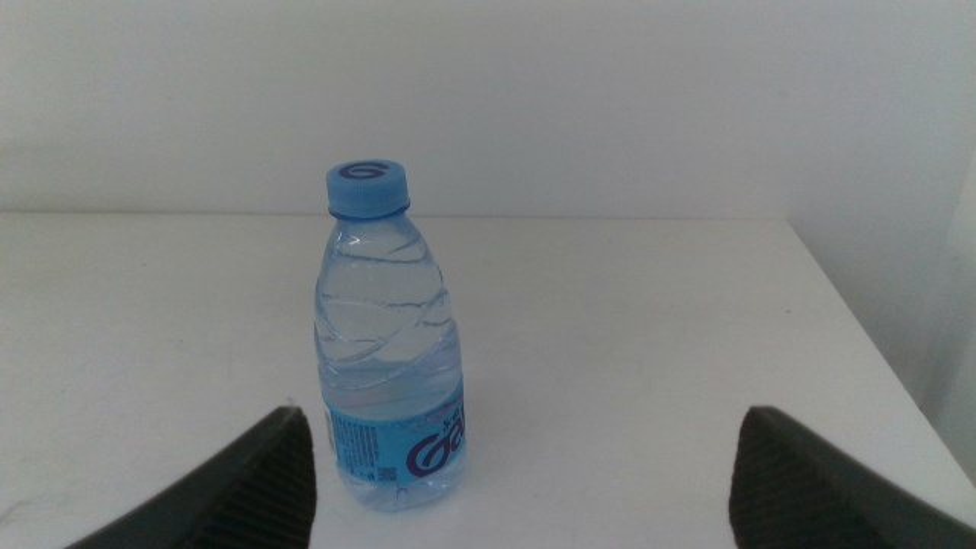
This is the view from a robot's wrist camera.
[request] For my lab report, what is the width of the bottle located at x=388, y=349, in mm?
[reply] roughly 64 mm
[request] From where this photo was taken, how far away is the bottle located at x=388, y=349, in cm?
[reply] roughly 28.6 cm
